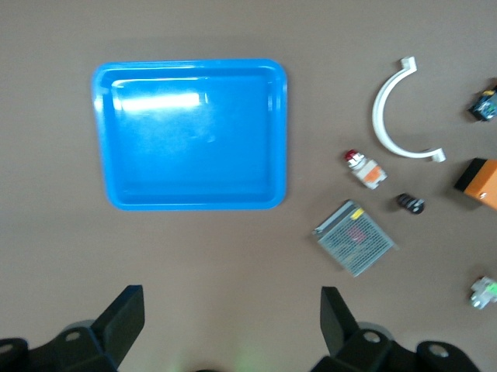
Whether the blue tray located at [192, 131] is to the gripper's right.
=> no
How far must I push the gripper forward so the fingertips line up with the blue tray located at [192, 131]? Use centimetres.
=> approx. 40.9 centimetres
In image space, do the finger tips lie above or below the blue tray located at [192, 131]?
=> below
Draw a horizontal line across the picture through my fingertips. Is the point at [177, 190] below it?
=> no
